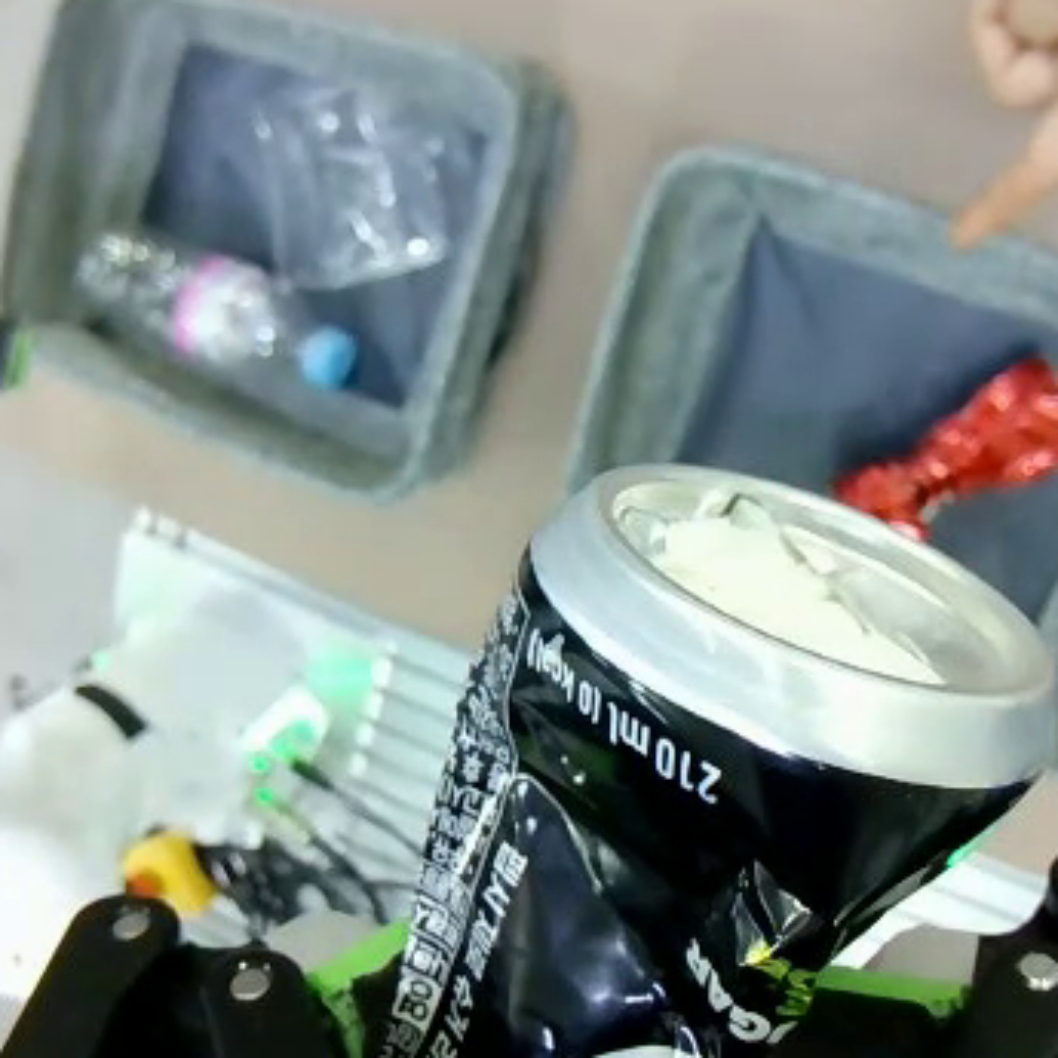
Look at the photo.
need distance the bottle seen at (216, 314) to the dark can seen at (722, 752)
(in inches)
Going straight from the bottle seen at (216, 314) to the dark can seen at (722, 752) covers 21.6 inches.

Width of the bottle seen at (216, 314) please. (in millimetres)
Measured across, the bottle seen at (216, 314) comes to 60 millimetres.

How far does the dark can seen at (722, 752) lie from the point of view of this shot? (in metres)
From the viewpoint of this photo, the dark can seen at (722, 752) is 0.087 metres away.

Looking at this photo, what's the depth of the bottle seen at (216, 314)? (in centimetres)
Measured from the camera, the bottle seen at (216, 314) is 57.9 centimetres away.

